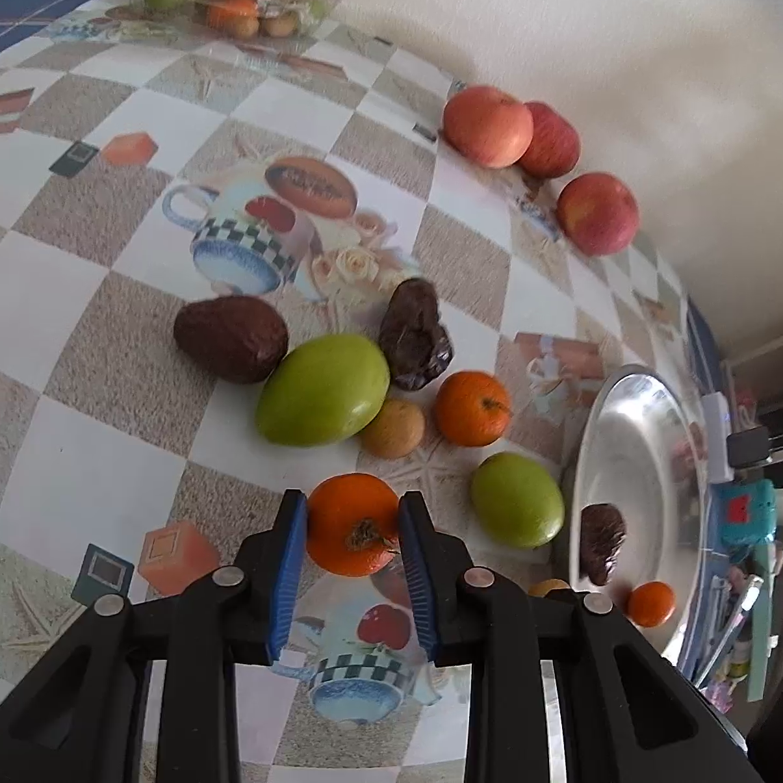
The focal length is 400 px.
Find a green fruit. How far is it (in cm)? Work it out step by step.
Location: (328, 388)
Edge pixels: (256, 410), (389, 372)
Span in the image = √((389 - 256)² + (410 - 372)²) = 138 px
Real span ≈ 5.2 cm
Distance = focal length · real span / span in the image = 400 · 5.2 / 138 = 15.1 cm
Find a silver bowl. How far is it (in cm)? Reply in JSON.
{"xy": [635, 461], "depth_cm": 26.0}
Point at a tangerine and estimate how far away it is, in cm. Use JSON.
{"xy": [653, 602], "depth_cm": 20.3}
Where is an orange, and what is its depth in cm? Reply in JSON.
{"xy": [353, 511], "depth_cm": 12.9}
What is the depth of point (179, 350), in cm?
15.5
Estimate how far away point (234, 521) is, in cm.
14.5
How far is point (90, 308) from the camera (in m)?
0.142
